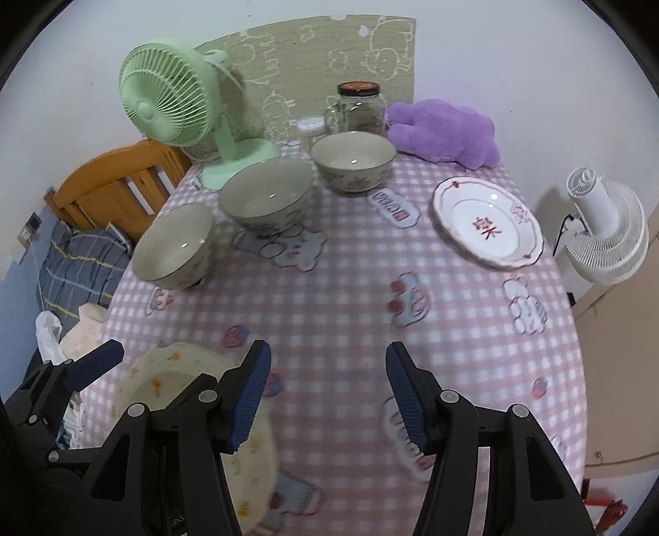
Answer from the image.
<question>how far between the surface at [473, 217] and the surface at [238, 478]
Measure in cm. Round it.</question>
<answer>42 centimeters</answer>
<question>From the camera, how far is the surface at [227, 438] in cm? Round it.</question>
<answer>6 centimeters</answer>
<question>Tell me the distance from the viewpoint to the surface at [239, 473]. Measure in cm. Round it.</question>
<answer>16 centimeters</answer>
